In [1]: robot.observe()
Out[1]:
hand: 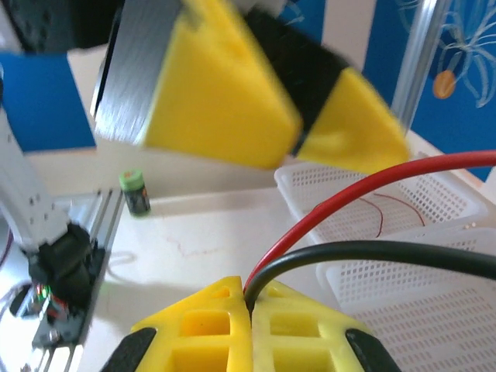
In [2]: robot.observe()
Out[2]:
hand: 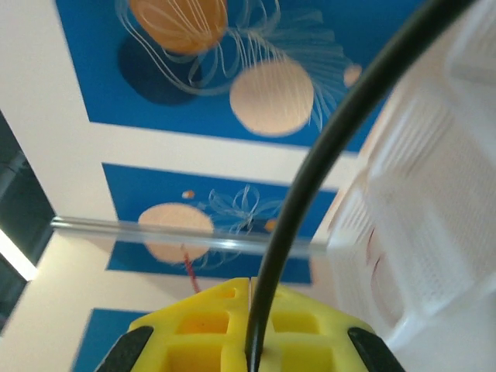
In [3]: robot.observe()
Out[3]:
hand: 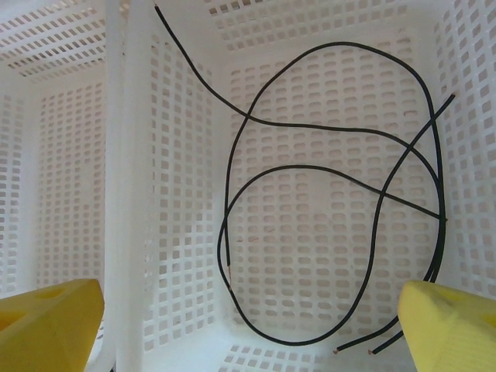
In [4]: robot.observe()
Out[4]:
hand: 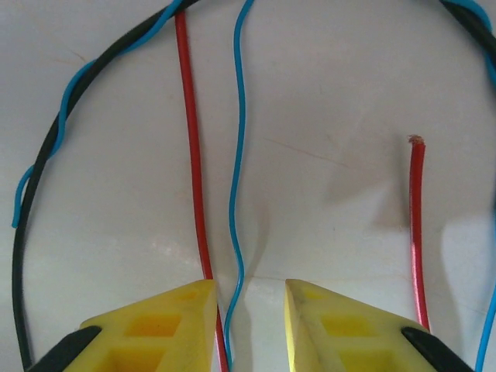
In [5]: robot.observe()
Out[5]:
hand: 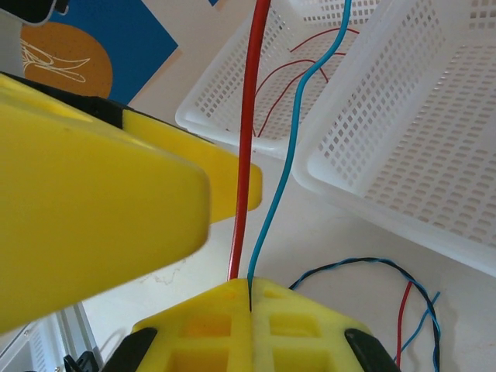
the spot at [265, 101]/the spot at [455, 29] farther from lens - the spot at [265, 101]
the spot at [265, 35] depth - 0.569 metres
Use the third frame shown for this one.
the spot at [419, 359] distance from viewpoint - 0.085 metres
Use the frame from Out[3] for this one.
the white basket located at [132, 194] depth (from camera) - 0.223 metres
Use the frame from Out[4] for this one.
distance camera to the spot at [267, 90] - 0.095 metres
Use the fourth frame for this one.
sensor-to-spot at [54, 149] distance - 0.111 metres
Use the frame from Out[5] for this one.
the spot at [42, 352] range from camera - 0.541 metres
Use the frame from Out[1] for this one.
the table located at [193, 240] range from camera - 0.652 metres
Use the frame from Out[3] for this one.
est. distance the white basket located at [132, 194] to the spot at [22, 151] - 0.274 metres
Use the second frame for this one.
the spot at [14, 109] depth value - 0.649 metres
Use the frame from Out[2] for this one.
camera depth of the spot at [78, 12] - 0.500 metres
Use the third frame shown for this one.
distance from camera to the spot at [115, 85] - 0.240 metres
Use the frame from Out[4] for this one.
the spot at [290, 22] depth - 0.090 metres
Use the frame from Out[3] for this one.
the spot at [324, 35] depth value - 0.281 metres
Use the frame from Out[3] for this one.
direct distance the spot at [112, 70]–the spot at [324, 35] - 0.190 metres
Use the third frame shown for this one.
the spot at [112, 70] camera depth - 0.243 metres
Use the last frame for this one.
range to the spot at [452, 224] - 0.302 metres
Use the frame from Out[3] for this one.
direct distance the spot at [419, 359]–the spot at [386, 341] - 0.184 metres
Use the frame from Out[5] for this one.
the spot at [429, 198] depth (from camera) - 0.326 metres
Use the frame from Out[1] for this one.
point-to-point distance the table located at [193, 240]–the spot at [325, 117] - 0.531 metres
